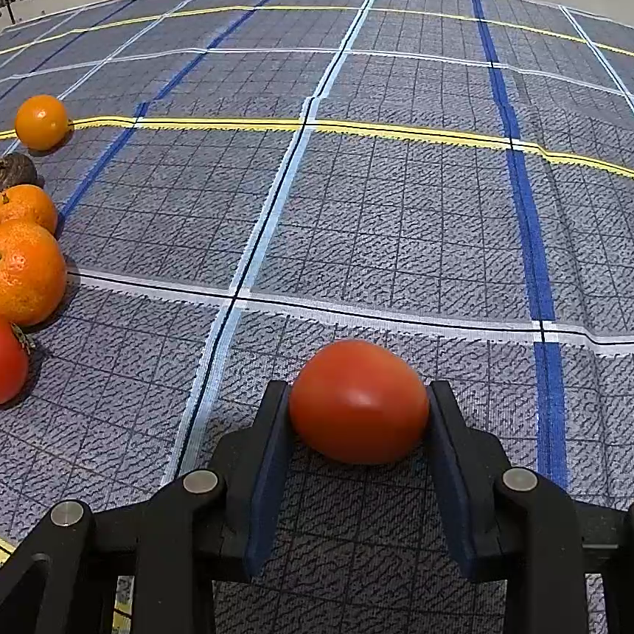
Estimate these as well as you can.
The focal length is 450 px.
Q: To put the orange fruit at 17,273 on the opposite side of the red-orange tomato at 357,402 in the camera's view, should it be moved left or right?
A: Right.
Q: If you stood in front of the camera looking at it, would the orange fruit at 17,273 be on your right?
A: Yes.
